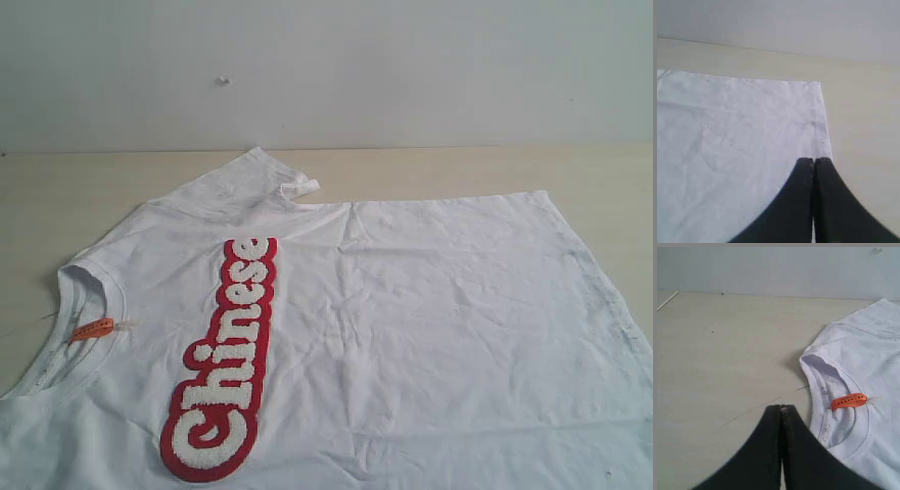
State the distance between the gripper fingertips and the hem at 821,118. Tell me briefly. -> Distance from the claw tips to the hem at 821,118 is estimated at 0.340 m.
